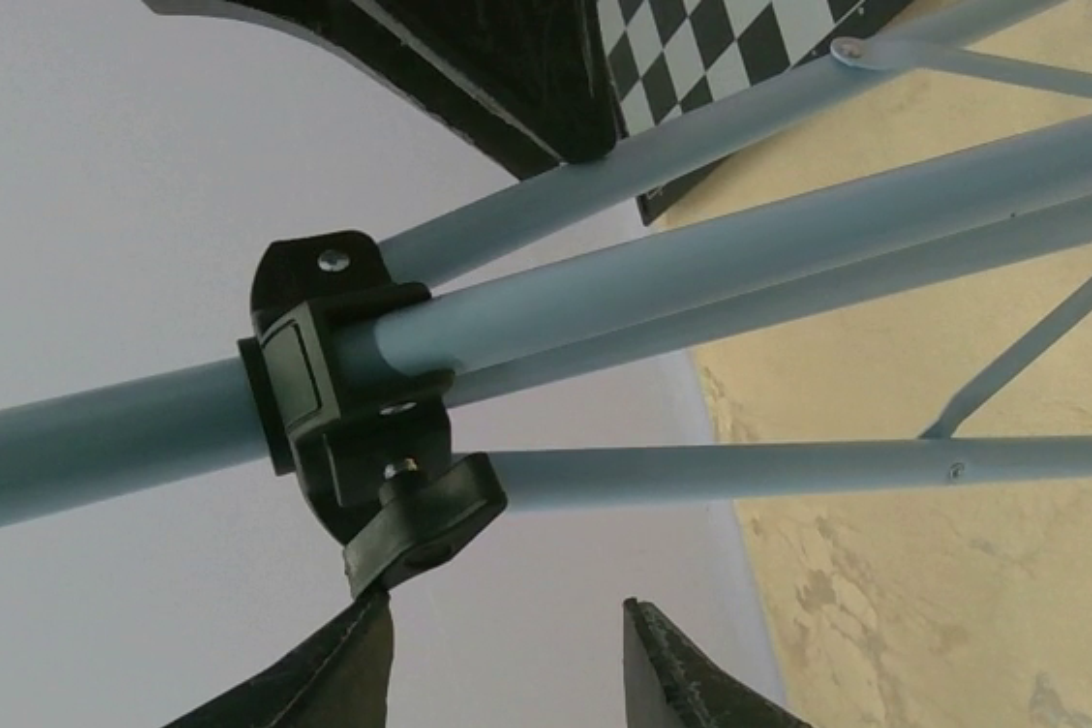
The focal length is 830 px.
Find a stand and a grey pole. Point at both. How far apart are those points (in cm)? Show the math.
Stand: at (370, 353), depth ~ 13.6 cm
Grey pole: at (535, 310), depth ~ 13.6 cm
Difference across the image ~ 2.8 cm
Depth difference = 13.6 - 13.6 = 0.0 cm
Straight-line distance = sqrt(difference across the image**2 + depth difference**2) = sqrt(2.8**2 + 0.0**2) = 2.8 cm
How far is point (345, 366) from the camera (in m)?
0.135
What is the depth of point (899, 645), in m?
0.505
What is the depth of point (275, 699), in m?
0.094
